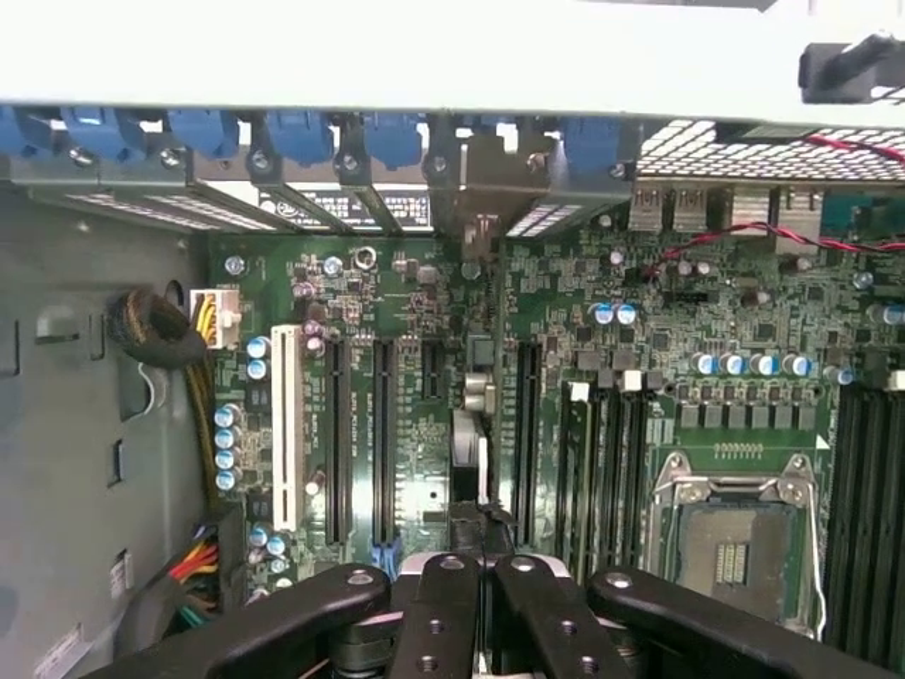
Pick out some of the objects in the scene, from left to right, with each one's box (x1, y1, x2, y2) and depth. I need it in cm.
blue plastic latch: [61, 106, 147, 163]; 11.3 cm
blue plastic latch: [167, 109, 239, 160]; 11.5 cm
green motherboard: [211, 224, 905, 635]; 24.4 cm
blue capacitor: [246, 337, 270, 359]; 23.2 cm
blue plastic latch: [266, 109, 335, 167]; 11.4 cm
white expansion slot: [272, 325, 305, 532]; 23.0 cm
black expansion slot: [325, 341, 352, 545]; 24.1 cm
blue plastic latch: [363, 113, 421, 170]; 11.6 cm
black expansion slot: [372, 340, 397, 545]; 23.6 cm
black memory slot: [513, 342, 542, 546]; 23.5 cm
blue plastic latch: [560, 117, 619, 175]; 11.4 cm
blue capacitor: [594, 303, 615, 325]; 23.2 cm
black memory slot: [598, 388, 624, 569]; 24.4 cm
blue capacitor: [615, 303, 638, 325]; 23.0 cm
black memory slot: [619, 393, 648, 566]; 24.4 cm
black memory slot: [824, 385, 865, 649]; 24.9 cm
black expansion slot: [824, 385, 905, 671]; 25.0 cm
black memory slot: [846, 392, 888, 658]; 24.4 cm
black memory slot: [865, 395, 905, 665]; 24.8 cm

